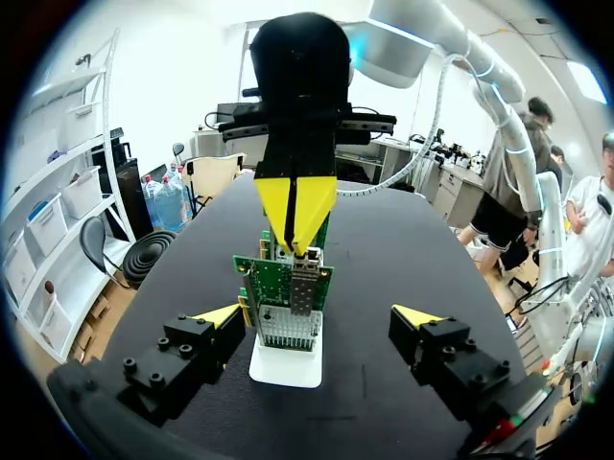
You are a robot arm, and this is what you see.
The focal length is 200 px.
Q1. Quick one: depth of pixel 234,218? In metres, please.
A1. It's 0.428 metres away.

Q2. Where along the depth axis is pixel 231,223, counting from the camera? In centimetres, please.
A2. Approximately 40.9 centimetres.

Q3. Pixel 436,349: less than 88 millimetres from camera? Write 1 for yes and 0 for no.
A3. 1

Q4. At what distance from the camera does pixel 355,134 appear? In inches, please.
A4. Approximately 5.7 inches.

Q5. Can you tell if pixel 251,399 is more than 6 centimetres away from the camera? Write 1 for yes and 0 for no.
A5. 1

